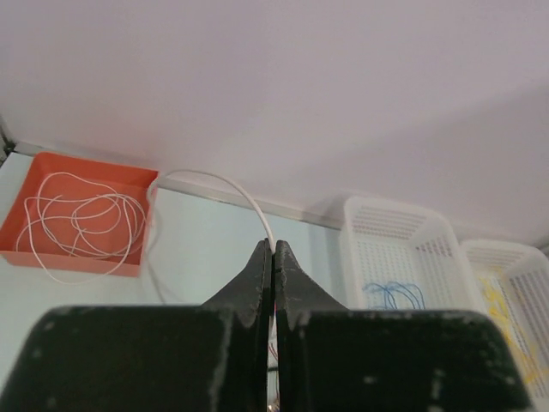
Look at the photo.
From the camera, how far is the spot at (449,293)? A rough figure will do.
0.68 m
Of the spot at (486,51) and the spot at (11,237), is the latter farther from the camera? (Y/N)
Y
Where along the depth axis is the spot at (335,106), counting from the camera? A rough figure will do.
0.51 m
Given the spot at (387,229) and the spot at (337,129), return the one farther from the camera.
the spot at (387,229)
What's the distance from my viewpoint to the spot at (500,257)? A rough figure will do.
0.79 m
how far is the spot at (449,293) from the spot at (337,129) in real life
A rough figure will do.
0.42 m
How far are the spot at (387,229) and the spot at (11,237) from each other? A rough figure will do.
0.70 m
